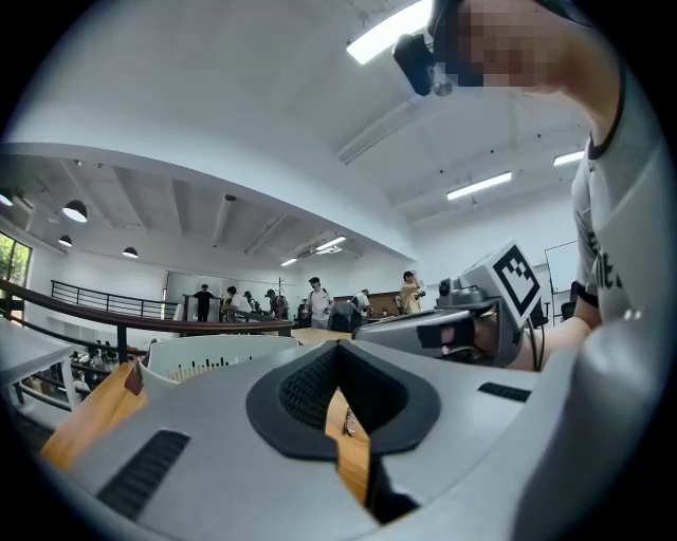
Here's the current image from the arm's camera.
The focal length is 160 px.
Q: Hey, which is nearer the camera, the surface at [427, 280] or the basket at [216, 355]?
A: The basket at [216, 355]
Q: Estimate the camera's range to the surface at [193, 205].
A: Roughly 10.9 ft
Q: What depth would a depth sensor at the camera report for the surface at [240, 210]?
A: Roughly 12.3 ft
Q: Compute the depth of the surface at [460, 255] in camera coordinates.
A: Roughly 10.7 ft
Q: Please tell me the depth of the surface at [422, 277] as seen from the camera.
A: Roughly 12.6 ft
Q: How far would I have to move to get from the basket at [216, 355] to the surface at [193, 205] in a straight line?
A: Roughly 16.8 ft
